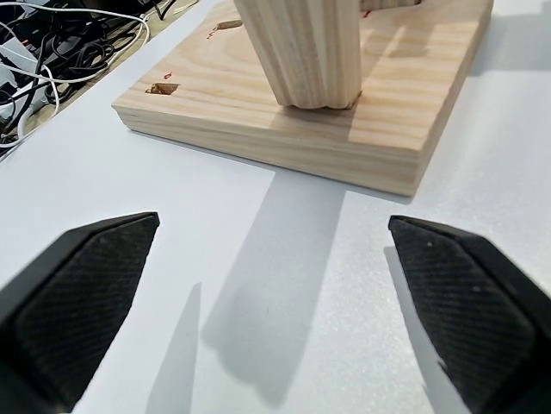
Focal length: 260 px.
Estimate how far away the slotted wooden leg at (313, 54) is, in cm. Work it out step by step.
True size ≈ 4.4 cm
Endpoints: (256, 54), (360, 54)
Size in pixels = 360 − 256 = 104 px
Distance = focal length × true size ÷ size in pixels = 260 × 4.4 ÷ 104 = 11.0 cm
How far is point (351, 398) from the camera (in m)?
0.083
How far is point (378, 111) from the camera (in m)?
0.116
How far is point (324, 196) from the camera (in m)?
0.131
